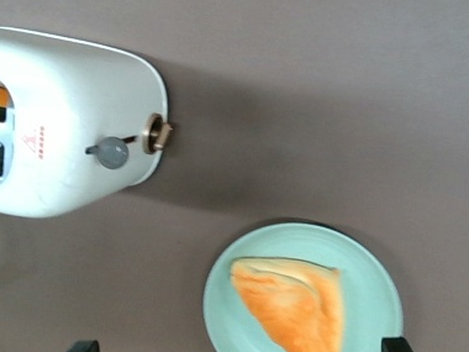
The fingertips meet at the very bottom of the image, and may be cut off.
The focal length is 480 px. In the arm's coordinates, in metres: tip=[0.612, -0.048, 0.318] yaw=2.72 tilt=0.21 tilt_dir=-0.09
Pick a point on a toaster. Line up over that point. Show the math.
Toaster: pixel (74, 131)
Spot straight below the gripper: (330, 163)
Error right in the image ~ -0.167 m
Error up in the image ~ 0.049 m
Image right, in the arm's axes = (cos(yaw), sin(yaw)) = (cos(2.72), sin(2.72)) = (-0.912, 0.409)
Image up, in the arm's axes = (-sin(yaw), cos(yaw)) = (-0.409, -0.912)
Move = error right * image right + error up * image up = -0.167 * (-0.912, 0.409) + 0.049 * (-0.409, -0.912) = (0.132, -0.113) m
Goal = tip + move = (0.612, -0.048) + (0.132, -0.113) = (0.744, -0.161) m
Distance to move = sqrt(0.132**2 + (-0.113)**2) = 0.174 m
Lined up before the move (within 0.02 m)? 0.174 >= 0.02, so no
